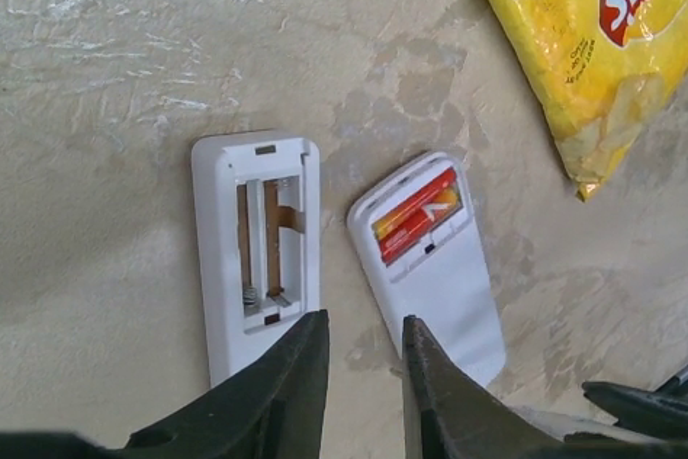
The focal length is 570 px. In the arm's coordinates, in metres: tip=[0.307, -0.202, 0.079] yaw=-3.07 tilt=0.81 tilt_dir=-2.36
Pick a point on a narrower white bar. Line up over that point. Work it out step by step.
Narrower white bar: at (256, 257)
Where the gripper would land: (263, 259)
Offset right in the picture: about -0.003 m
Offset up in the picture: about 0.001 m
Picture right, in the arm's axes = (cos(yaw), sin(yaw)) = (cos(-3.07), sin(-3.07)) = (-0.997, -0.072)
Picture up, in the arm's axes = (-sin(yaw), cos(yaw)) = (0.072, -0.997)
Move = offset right * picture right + offset up * picture up = -0.003 * (-0.997, -0.072) + 0.001 * (0.072, -0.997) = (0.003, -0.001) m
Target = tip + move = (0.307, -0.202) + (0.003, -0.001) = (0.310, -0.203) m
Length of the move = sqrt(0.003^2 + (-0.001)^2) = 0.003 m
Lined up to begin with (within 0.02 m)? 0.003 < 0.02, so yes
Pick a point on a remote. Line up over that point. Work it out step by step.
Remote: at (444, 308)
Where the gripper would land: (263, 259)
Offset right in the picture: about 0.082 m
Offset up in the picture: about -0.043 m
Picture right, in the arm's axes = (cos(yaw), sin(yaw)) = (cos(-3.07), sin(-3.07)) = (-0.997, -0.072)
Picture up, in the arm's axes = (-sin(yaw), cos(yaw)) = (0.072, -0.997)
Move = offset right * picture right + offset up * picture up = 0.082 * (-0.997, -0.072) + (-0.043) * (0.072, -0.997) = (-0.085, 0.037) m
Target = tip + move = (0.307, -0.202) + (-0.085, 0.037) = (0.222, -0.165) m
Length of the move = sqrt((-0.085)^2 + 0.037^2) = 0.093 m
Lined up to begin with (within 0.02 m)? 0.093 >= 0.02, so no
